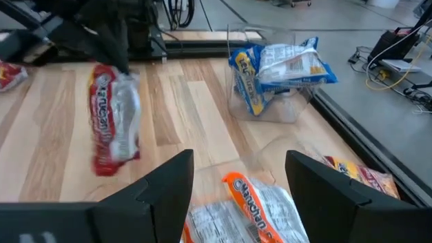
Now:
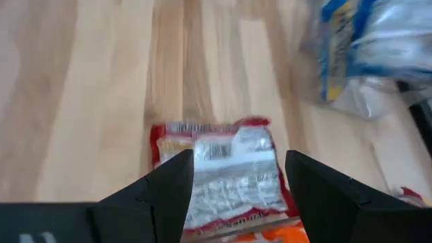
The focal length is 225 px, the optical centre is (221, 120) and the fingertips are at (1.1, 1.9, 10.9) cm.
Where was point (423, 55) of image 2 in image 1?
[289, 71]
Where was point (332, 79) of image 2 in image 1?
[252, 100]
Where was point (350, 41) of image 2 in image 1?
[254, 75]
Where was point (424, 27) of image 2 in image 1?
[286, 57]
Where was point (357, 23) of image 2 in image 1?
[255, 64]
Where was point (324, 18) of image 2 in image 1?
[233, 65]
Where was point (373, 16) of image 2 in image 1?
[263, 58]
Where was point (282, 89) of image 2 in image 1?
[224, 115]
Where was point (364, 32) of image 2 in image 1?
[259, 68]
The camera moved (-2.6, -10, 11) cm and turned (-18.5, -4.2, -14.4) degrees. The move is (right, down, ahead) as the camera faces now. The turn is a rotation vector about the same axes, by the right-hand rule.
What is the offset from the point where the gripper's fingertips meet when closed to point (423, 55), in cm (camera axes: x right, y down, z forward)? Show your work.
Match in image 1: (289, 71)
Lens distortion: small
Without the rotation = (289, 71) rotated by (18.5, 4.2, 14.4) degrees = (339, 9)
Parallax in x = 339 − 423 = -84 px
Pixels from centre = 339 − 221 = 118 px
Depth = (focal length × move right − pixels from centre × move ahead) / parallax = (225 × (-2.6) − 118 × 11) / (-84) = (-585 − 1298) / (-84) = -1883 / (-84) = 22.4 cm
Right of the camera ≈ 20.4 cm
Down from the camera ≈ -6.6 cm
From the fingertips = (right, down, depth) − fingertips = (20.4, -6.6, 22.4) − (1.1, 1.9, 10.9) = (19.3, -8.5, 11.5) cm
Is that point where the fingertips would close? no
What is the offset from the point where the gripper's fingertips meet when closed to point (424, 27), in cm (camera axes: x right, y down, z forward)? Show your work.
Match in image 1: (286, 57)
Lens distortion: small
Without the rotation = (286, 57) rotated by (18.5, 4.2, 14.4) degrees = (342, -10)
Parallax in x = 342 − 424 = -82 px
Pixels from centre = 342 − 221 = 121 px
Depth = (focal length × move right − pixels from centre × move ahead) / parallax = (225 × (-2.6) − 121 × 11) / (-82) = (-585 − 1331) / (-82) = -1916 / (-82) = 23.4 cm
Right of the camera ≈ 21.4 cm
Down from the camera ≈ -9.8 cm
From the fingertips = (right, down, depth) − fingertips = (21.4, -9.8, 23.4) − (1.1, 1.9, 10.9) = (20.3, -11.7, 12.5) cm
Is that point where the fingertips would close? no
